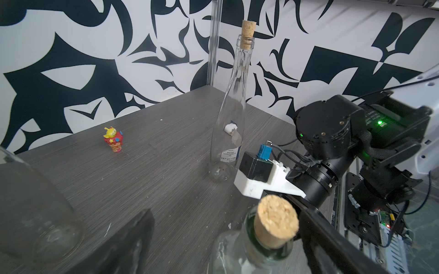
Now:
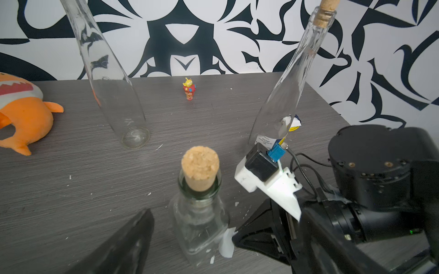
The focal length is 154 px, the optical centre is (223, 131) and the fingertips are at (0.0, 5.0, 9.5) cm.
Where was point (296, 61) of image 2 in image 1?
[236, 78]
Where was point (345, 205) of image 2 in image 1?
[319, 165]
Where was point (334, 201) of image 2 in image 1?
[313, 166]
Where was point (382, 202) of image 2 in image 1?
[342, 148]
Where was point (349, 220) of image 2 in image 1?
[326, 173]
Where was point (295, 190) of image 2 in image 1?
[286, 174]
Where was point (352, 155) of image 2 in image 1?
[319, 127]
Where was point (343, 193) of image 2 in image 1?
[316, 156]
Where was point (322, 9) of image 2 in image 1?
[245, 36]
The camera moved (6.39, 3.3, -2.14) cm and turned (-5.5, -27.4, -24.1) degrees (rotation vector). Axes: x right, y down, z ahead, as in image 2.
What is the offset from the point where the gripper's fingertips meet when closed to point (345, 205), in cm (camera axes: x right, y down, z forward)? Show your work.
Match in image 1: (319, 165)
Lens distortion: small
With the camera's turn undone = (319, 165) rotated by (5.5, 27.4, 24.1) degrees = (429, 240)
Parallax in x = 429 - 345 = 84 px
Pixels from centre = 429 - 223 = 206 px
Depth = (focal length * move right - pixels from centre * move ahead) / parallax = (154 * 6.39 - 206 * (-2.14)) / 84 = (984.06 - (-440.84)) / 84 = 1424.9 / 84 = 17.0 cm
Right of the camera: about 13.5 cm
Down from the camera: about 7.7 cm
From the fingertips = (right, down, depth) - fingertips = (13.5, 7.7, 17.0) - (0.0, 5.0, 9.5) = (13.5, 2.7, 7.5) cm
Is that point where the fingertips would close? no
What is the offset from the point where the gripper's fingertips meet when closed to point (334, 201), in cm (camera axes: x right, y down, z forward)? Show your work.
Match in image 1: (313, 166)
Lens distortion: small
With the camera's turn undone = (313, 166) rotated by (5.5, 27.4, 24.1) degrees = (416, 235)
Parallax in x = 416 - 334 = 82 px
Pixels from centre = 416 - 223 = 193 px
Depth = (focal length * move right - pixels from centre * move ahead) / parallax = (154 * 6.39 - 193 * (-2.14)) / 82 = (984.06 - (-413.02)) / 82 = 1397.08 / 82 = 17.0 cm
Right of the camera: about 12.2 cm
Down from the camera: about 7.4 cm
From the fingertips = (right, down, depth) - fingertips = (12.2, 7.4, 17.0) - (0.0, 5.0, 9.5) = (12.2, 2.4, 7.5) cm
Is that point where the fingertips would close? no
